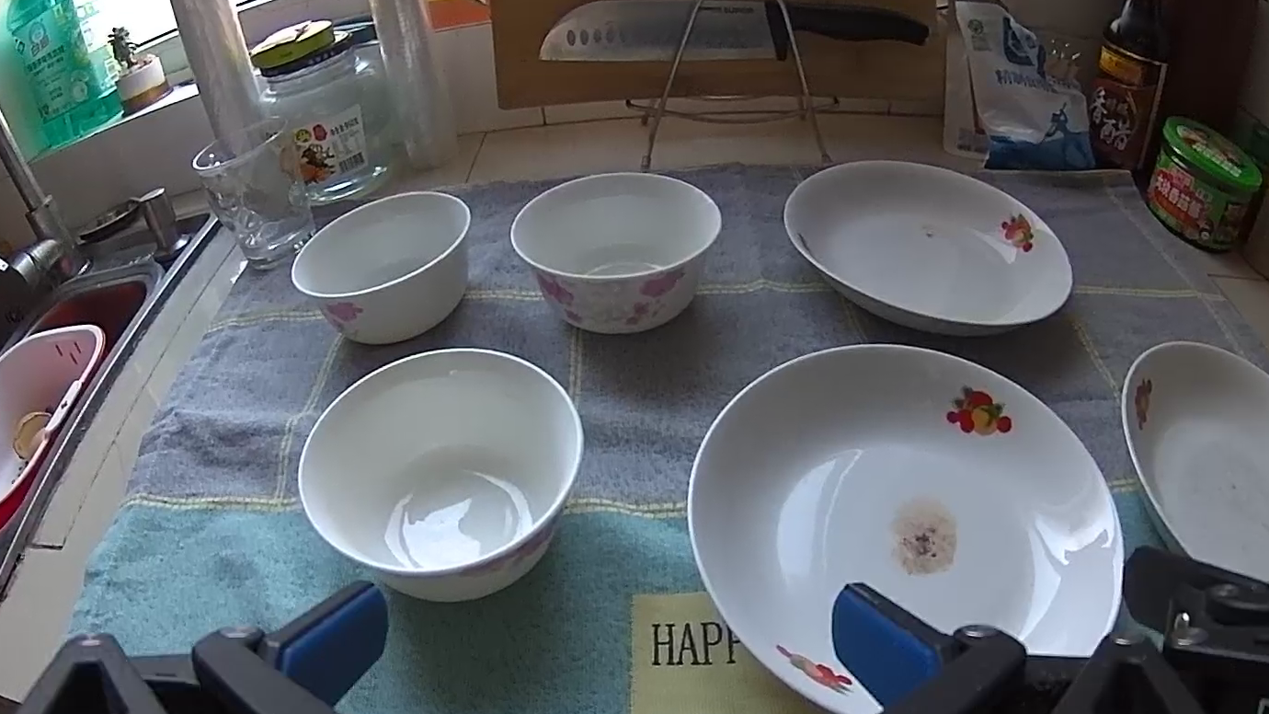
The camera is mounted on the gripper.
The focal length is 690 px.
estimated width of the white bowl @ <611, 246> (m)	0.102
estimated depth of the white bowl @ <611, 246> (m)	0.399
